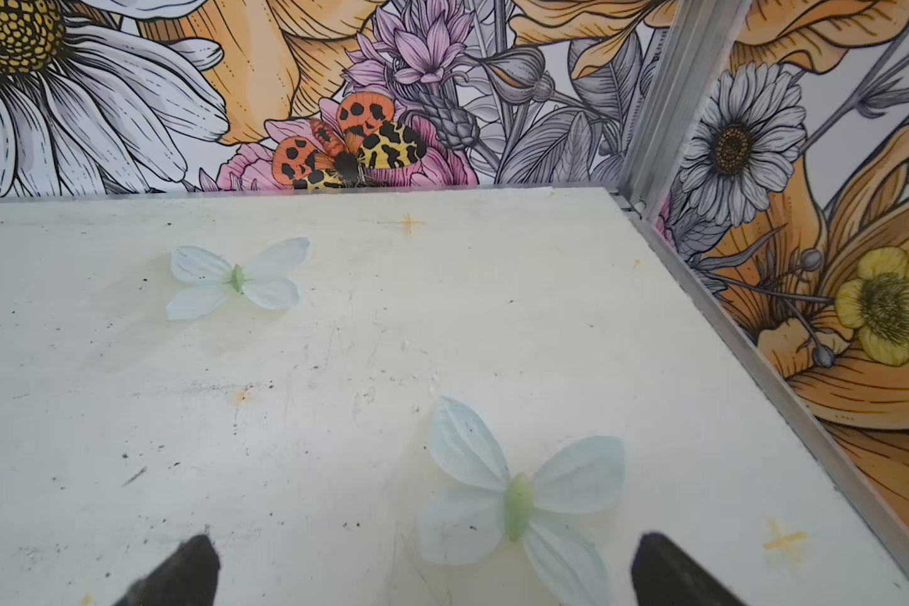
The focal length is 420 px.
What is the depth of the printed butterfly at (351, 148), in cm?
42.4
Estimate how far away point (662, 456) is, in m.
0.223
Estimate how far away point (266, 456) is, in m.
0.217
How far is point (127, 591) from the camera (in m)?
0.174
